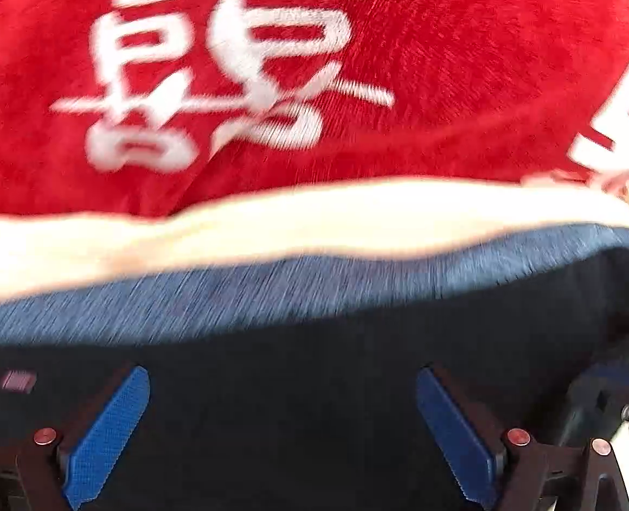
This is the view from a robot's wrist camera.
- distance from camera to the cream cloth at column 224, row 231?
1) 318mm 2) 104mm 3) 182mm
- 3
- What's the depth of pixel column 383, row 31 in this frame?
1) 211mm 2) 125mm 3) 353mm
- 2
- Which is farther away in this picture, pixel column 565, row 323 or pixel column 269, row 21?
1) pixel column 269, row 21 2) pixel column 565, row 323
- 2
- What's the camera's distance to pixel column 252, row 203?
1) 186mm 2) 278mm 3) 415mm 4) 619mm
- 1
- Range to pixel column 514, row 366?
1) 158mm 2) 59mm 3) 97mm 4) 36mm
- 1
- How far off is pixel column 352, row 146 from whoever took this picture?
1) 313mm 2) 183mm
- 2
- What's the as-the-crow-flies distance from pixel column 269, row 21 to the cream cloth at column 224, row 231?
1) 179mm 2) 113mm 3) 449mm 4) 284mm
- 2
